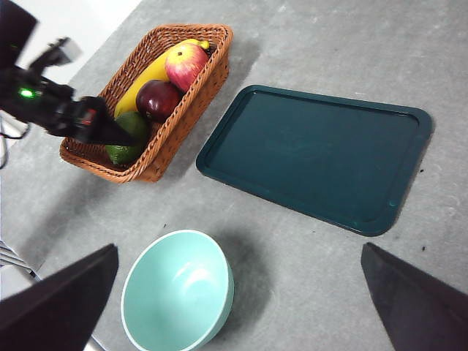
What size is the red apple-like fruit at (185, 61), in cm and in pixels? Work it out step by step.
Real size ≈ 6.9 cm
Edges: (171, 81), (198, 45)
Size in the image = √((198 − 171)² + (81 − 45)²) = 45 px
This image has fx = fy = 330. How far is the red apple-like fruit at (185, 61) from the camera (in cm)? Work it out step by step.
Depth = focal length × real size ÷ size in the image = 330 × 6.9 ÷ 45 = 50.6 cm
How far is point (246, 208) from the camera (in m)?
0.405
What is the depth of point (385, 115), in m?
0.392
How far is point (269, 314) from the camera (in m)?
0.331
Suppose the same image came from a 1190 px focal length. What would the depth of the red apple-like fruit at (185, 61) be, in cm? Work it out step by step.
Depth = focal length × real size ÷ size in the image = 1190 × 6.9 ÷ 45 = 182.5 cm
